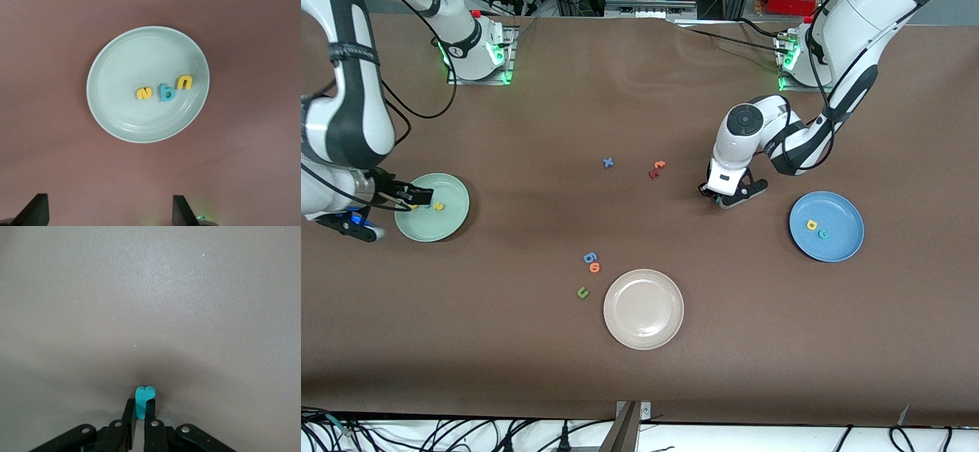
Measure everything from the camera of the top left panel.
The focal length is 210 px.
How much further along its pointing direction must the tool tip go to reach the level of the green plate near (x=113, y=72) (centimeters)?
19.0
